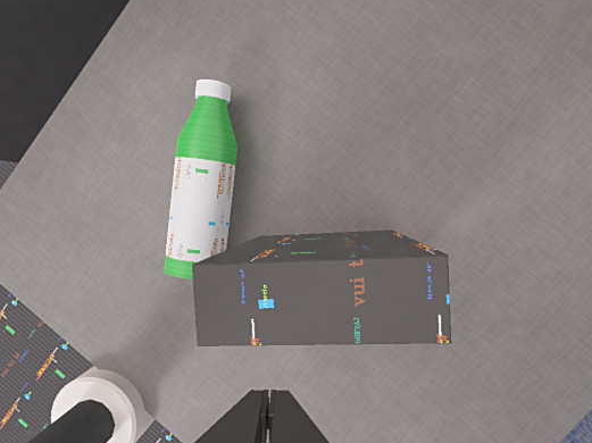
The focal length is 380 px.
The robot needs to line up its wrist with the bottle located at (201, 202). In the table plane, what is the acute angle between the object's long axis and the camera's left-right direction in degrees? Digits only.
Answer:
83
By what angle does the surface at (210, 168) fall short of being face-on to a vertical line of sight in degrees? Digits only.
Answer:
30
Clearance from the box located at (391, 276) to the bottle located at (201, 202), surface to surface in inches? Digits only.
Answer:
1
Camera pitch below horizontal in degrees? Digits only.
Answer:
84
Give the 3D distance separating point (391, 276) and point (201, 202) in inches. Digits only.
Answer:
7
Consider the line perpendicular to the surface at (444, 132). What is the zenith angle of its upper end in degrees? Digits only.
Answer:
0
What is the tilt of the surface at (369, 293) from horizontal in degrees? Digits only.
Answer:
0
